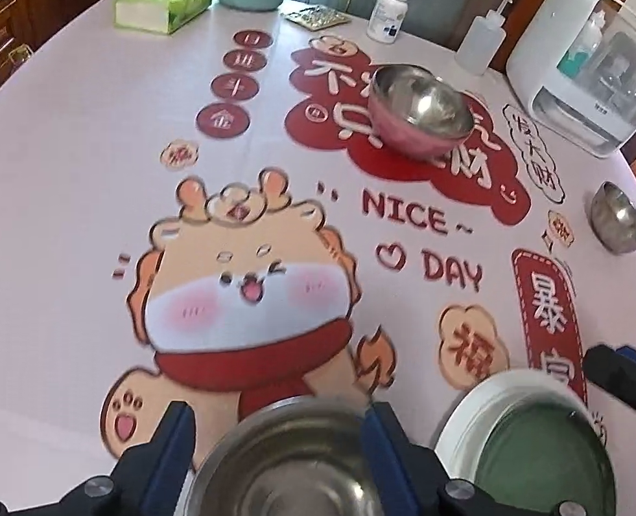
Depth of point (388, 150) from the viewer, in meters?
Roughly 0.432 meters.

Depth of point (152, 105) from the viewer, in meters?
Roughly 0.382 meters.

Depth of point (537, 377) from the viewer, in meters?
Roughly 0.305 meters.

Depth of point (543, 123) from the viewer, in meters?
Roughly 0.614 meters.

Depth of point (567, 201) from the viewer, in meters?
Roughly 0.508 meters.

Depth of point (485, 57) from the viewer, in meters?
Roughly 0.610 meters.

